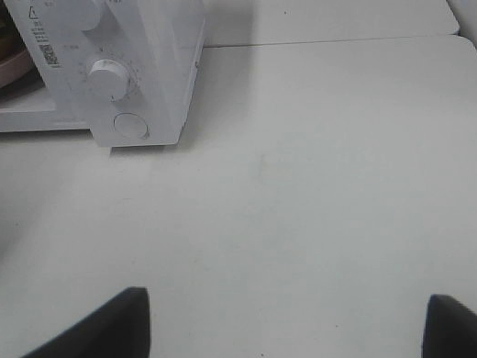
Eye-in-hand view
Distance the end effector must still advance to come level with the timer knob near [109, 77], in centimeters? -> Still 35.9 centimeters.
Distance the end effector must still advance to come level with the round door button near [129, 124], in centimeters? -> Still 40.4 centimeters.
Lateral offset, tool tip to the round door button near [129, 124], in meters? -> Best guess: 0.169 meters to the left.
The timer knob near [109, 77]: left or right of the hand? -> That's left.
